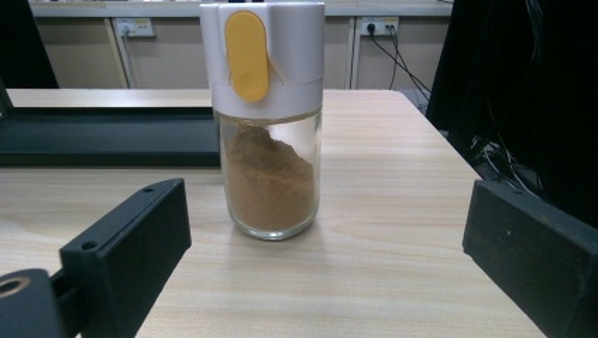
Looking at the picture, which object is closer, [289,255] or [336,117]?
[289,255]

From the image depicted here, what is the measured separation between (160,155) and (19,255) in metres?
0.094

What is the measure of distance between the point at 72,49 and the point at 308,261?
182.2 cm

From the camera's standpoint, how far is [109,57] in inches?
58.26

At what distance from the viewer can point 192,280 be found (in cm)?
13.4

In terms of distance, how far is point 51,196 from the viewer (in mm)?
196

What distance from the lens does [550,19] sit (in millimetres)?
927

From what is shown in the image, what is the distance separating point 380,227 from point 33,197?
0.214 meters

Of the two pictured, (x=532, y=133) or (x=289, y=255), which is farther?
(x=532, y=133)

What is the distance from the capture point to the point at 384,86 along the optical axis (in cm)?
151.0

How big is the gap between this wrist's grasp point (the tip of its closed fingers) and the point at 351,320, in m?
0.052

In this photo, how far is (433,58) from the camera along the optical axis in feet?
4.749

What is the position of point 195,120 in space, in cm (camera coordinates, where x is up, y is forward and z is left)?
(4.6, 28.8, 9.7)

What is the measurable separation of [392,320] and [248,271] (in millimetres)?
63

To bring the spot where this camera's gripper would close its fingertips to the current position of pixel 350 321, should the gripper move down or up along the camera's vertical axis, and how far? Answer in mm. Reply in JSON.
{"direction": "down", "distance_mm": 51}

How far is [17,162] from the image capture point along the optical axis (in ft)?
0.742

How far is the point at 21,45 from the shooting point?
0.938 meters

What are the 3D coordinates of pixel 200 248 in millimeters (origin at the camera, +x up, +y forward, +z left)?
(-38, 150, 48)

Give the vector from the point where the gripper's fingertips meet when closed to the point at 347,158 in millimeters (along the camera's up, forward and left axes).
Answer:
(16, 129, -29)

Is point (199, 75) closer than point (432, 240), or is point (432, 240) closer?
point (432, 240)

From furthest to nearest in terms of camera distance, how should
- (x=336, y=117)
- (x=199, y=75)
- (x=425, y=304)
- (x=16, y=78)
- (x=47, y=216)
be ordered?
(x=199, y=75) → (x=16, y=78) → (x=336, y=117) → (x=47, y=216) → (x=425, y=304)

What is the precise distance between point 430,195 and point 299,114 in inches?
4.56

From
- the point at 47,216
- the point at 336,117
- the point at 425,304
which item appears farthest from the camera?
the point at 336,117

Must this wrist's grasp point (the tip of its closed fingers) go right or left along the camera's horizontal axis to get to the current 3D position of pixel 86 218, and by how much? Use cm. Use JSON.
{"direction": "left", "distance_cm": 13.0}

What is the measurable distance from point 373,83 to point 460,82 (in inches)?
16.73

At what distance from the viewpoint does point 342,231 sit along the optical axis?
16.1 centimetres

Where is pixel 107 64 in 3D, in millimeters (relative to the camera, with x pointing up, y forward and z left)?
(519, 1496, 935)
